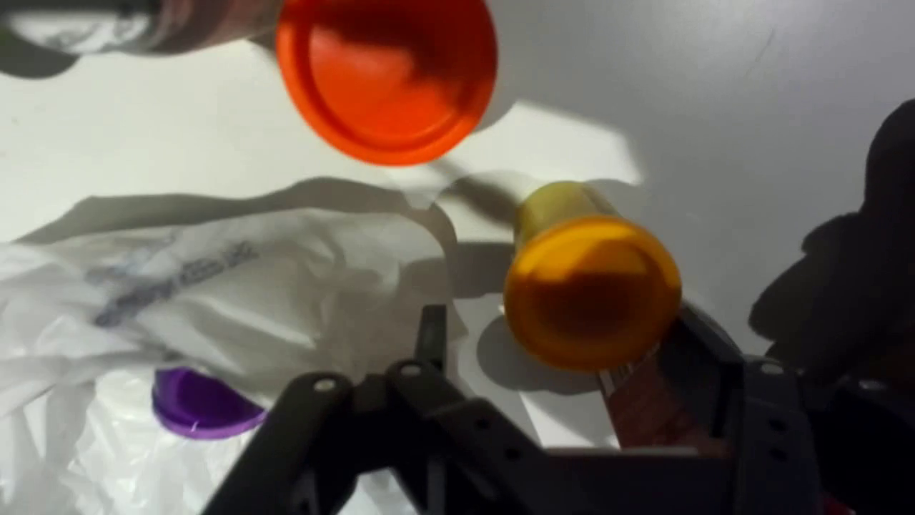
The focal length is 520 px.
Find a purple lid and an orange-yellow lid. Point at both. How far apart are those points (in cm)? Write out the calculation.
Purple lid: pixel (201, 410), depth ≈ 19.6 cm
Orange-yellow lid: pixel (592, 283), depth ≈ 15.3 cm
Offset in the image plane ≈ 14.4 cm
Depth offset = 19.6 − 15.3 = 4.3 cm
Distance = √(offset in the image plane² + depth offset²) = √(14.4² + 4.3²) = 15.0 cm
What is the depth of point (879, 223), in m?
0.198
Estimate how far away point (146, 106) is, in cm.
18.1
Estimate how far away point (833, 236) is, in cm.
20.1
